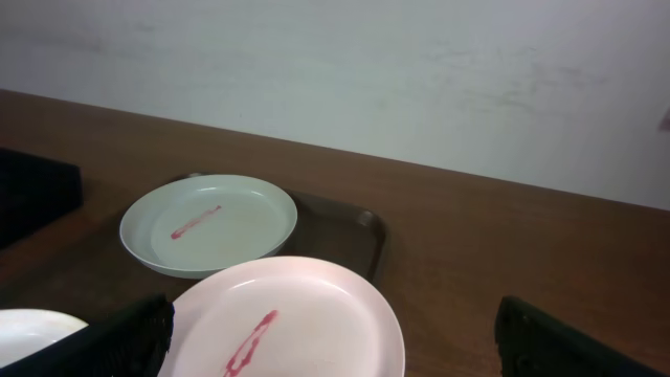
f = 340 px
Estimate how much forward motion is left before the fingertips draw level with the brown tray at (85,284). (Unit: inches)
About 6.9 in, forward only.

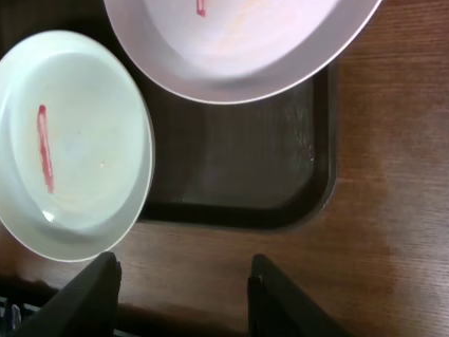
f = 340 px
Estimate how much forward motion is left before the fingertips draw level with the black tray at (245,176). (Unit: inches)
About 5.8 in, forward only.

